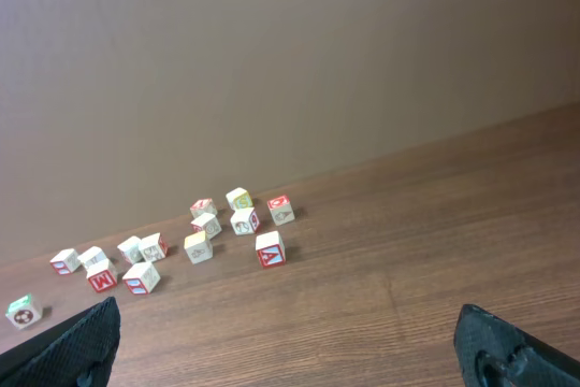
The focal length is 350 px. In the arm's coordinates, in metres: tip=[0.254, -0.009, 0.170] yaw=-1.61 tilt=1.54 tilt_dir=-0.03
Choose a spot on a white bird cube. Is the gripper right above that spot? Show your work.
White bird cube: pixel (142, 277)
Going straight down, the gripper lands: below the image
Gap right in the image ~ -0.247 m
Gap up in the image ~ 0.284 m
Image right, in the arm's axes = (cos(yaw), sin(yaw)) = (cos(-1.61), sin(-1.61)) = (-0.039, -0.999)
Image up, in the arm's axes = (-sin(yaw), cos(yaw)) = (0.999, -0.039)
Move = gap right * image right + gap up * image up = -0.247 * (-0.039, -0.999) + 0.284 * (0.999, -0.039) = (0.293, 0.236) m
Target = tip + move = (0.254, -0.009) + (0.293, 0.236) = (0.547, 0.227) m
Length of the move = sqrt(0.293**2 + 0.236**2) = 0.376 m
Lined up (within 0.02 m)? 0.376 >= 0.02, so no
